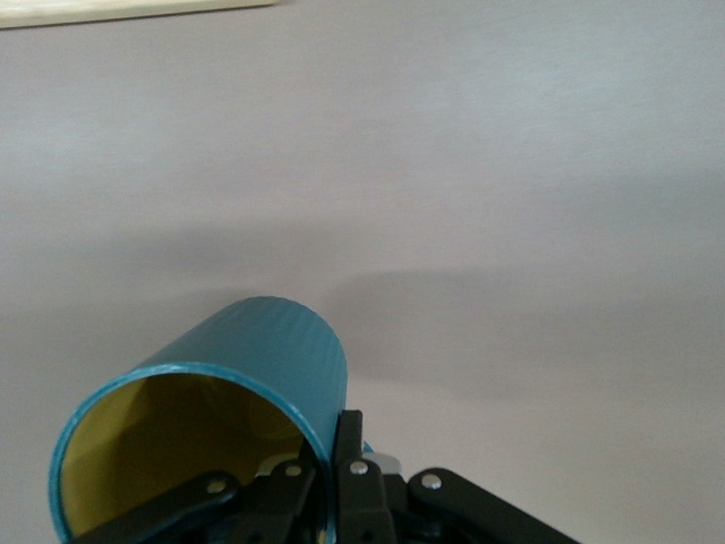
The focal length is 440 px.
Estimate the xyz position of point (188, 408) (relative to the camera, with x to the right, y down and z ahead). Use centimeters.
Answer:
(-7.7, 5.9, 19.1)

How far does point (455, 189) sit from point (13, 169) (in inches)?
10.90

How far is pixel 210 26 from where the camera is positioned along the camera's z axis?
0.832 ft

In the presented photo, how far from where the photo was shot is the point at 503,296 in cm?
28.7

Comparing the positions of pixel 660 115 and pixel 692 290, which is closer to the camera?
pixel 660 115

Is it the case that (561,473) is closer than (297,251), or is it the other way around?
(297,251)

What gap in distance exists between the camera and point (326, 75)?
259 millimetres

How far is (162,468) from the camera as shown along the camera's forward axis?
0.165 metres

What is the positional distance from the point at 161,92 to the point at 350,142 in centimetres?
11.8

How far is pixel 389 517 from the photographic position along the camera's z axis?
91 mm

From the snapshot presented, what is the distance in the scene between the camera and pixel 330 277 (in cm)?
28.7

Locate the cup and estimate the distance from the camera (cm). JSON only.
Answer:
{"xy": [267, 357], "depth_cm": 13.4}

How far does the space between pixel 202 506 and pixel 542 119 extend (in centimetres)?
26.1

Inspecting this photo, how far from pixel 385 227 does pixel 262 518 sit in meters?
0.207

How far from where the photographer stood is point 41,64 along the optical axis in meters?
0.259

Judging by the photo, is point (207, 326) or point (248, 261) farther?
point (248, 261)

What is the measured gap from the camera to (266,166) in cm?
27.2

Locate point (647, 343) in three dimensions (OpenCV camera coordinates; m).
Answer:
(0.189, 0.047, 0.292)
